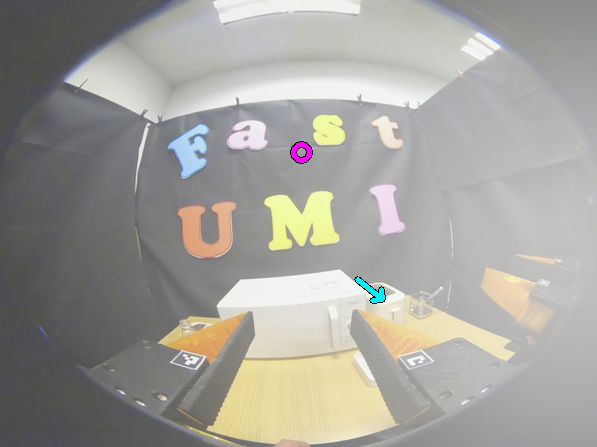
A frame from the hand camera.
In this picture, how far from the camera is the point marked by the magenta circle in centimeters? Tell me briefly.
About 100.2 centimetres.
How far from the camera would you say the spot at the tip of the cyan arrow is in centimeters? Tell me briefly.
It's about 56.1 centimetres away.
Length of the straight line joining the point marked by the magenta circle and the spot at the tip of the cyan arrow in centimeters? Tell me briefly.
Approximately 87.8 centimetres.
